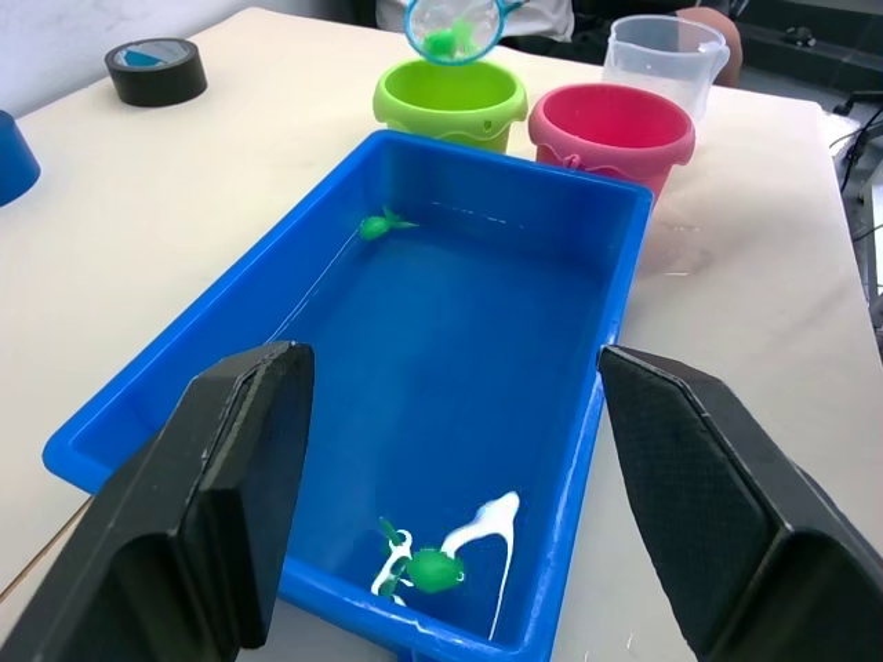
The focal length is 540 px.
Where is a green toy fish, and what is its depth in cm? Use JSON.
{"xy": [375, 226], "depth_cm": 39.0}
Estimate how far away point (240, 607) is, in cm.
6.5
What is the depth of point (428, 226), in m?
0.405
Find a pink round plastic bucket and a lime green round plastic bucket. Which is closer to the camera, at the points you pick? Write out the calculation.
Pink round plastic bucket: pixel (621, 131), depth ≈ 43.1 cm
Lime green round plastic bucket: pixel (476, 117), depth ≈ 38.5 cm
Compare the depths: 38.5 < 43.1
Closer to the camera: lime green round plastic bucket
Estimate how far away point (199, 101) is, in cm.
61.6
